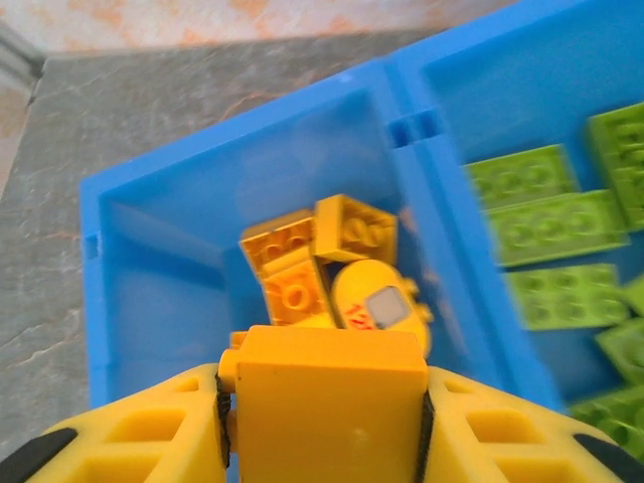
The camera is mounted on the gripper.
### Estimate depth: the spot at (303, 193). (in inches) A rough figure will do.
Roughly 9 inches from the viewpoint.

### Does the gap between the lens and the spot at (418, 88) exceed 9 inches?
No

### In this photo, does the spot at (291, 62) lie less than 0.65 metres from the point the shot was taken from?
Yes

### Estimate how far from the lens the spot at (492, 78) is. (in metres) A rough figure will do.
Close to 0.17 metres.

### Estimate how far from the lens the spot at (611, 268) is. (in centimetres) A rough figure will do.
Somewhere near 20 centimetres.

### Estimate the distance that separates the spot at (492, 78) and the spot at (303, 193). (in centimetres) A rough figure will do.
Around 11 centimetres, point to point.

